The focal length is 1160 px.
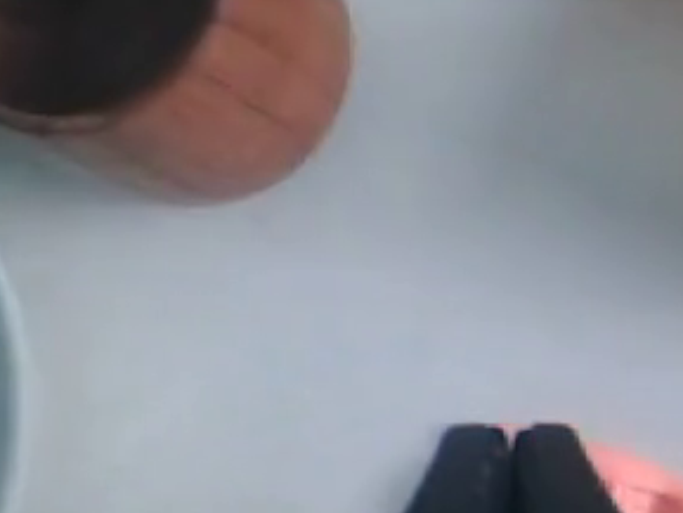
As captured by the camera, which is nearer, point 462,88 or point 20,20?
point 20,20

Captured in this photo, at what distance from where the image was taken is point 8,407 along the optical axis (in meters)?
0.241

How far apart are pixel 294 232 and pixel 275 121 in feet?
0.169

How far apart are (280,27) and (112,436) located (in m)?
0.119

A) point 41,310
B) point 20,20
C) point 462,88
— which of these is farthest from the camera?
point 41,310

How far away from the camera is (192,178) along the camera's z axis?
0.243 meters

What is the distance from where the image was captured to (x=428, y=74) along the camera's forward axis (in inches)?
11.04

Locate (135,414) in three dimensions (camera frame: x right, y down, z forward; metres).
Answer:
(-0.048, 0.038, 0.292)

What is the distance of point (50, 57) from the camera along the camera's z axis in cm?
26.2

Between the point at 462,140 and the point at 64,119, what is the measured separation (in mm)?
99

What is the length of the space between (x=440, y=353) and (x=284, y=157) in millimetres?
59

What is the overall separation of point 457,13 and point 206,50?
9.0cm

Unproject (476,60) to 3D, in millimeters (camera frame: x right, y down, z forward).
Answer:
(32, -47, 277)

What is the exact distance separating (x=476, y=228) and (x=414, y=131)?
0.028m

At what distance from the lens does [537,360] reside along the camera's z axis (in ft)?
0.874

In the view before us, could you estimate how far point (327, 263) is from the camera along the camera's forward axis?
11.12 inches

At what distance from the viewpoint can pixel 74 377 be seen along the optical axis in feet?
0.976

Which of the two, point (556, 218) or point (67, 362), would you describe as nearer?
point (556, 218)

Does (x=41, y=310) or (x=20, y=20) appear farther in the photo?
(x=41, y=310)

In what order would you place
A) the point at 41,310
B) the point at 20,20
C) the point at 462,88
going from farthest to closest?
the point at 41,310 > the point at 462,88 > the point at 20,20

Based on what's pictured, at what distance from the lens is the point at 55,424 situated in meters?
0.298

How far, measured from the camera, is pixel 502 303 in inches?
10.63

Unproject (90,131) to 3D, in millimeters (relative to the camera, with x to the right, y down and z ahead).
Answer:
(-44, -22, 214)
